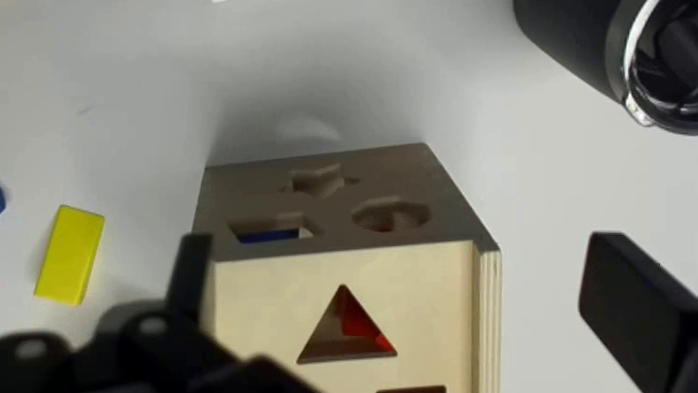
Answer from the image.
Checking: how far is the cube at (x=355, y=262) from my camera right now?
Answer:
From the viewpoint of this photo, the cube at (x=355, y=262) is 285 millimetres away.
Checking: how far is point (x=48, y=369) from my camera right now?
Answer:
From the viewpoint of this photo, point (x=48, y=369) is 99 millimetres away.
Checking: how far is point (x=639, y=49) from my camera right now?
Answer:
From the viewpoint of this photo, point (x=639, y=49) is 270 millimetres away.
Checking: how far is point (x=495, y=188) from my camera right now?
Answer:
From the viewpoint of this photo, point (x=495, y=188) is 448 millimetres away.
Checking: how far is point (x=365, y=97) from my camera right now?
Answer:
From the viewpoint of this photo, point (x=365, y=97) is 410 millimetres away.
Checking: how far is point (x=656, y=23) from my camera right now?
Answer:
From the viewpoint of this photo, point (x=656, y=23) is 268 millimetres away.
